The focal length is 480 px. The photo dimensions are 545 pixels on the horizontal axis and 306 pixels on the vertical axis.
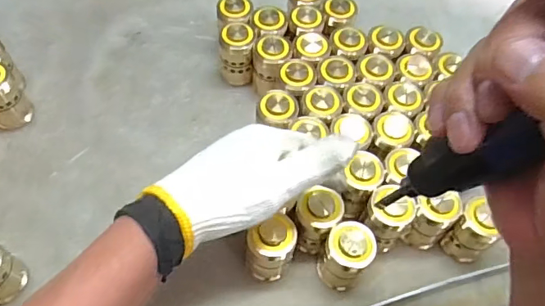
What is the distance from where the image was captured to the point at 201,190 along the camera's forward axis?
331 mm

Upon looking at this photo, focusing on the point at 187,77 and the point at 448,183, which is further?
the point at 187,77

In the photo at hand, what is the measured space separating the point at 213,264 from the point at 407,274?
0.171 metres

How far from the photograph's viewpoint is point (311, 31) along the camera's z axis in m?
0.496

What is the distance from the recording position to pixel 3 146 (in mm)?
471

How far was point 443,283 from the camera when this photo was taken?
1.363 feet

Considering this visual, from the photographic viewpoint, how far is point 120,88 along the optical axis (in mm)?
515

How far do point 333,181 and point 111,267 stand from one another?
19.0 centimetres

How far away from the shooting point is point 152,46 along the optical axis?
0.546m

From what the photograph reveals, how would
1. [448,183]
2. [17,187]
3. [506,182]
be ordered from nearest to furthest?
[506,182] < [448,183] < [17,187]

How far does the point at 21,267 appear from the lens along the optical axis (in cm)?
40.4

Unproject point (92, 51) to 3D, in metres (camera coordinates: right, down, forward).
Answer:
(-0.204, -0.115, 0.537)

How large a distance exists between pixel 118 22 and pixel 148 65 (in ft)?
0.243

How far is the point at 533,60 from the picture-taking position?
164mm

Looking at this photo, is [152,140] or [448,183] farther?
[152,140]

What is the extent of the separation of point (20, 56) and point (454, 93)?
482 millimetres

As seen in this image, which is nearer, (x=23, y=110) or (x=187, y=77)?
(x=23, y=110)

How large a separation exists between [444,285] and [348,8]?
0.952 feet

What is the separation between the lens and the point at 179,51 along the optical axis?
546 millimetres

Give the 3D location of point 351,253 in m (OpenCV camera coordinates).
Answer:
(0.060, 0.077, 0.366)

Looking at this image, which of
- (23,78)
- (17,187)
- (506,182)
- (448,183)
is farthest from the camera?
(23,78)

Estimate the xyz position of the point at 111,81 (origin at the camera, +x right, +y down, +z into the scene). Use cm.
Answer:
(-17.5, -7.8, 51.8)

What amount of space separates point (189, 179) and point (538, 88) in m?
0.233
